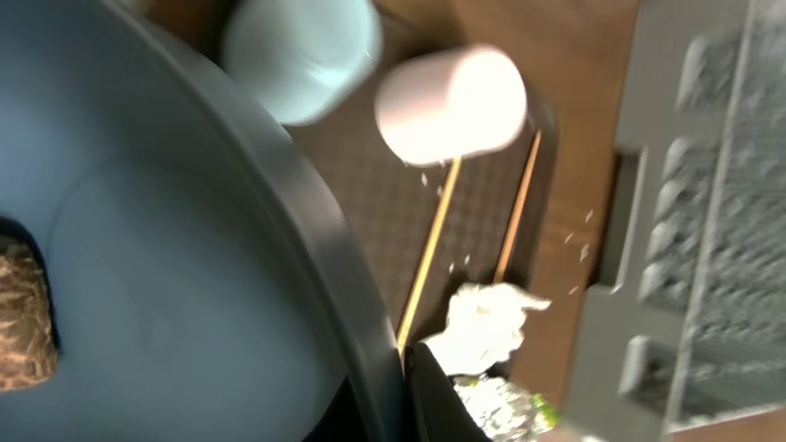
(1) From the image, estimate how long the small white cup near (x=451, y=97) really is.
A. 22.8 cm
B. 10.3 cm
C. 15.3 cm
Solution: B.
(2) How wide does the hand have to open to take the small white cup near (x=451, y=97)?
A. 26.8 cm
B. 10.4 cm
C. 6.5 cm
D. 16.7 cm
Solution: C.
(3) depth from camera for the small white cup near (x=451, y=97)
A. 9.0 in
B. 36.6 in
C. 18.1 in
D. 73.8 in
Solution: A.
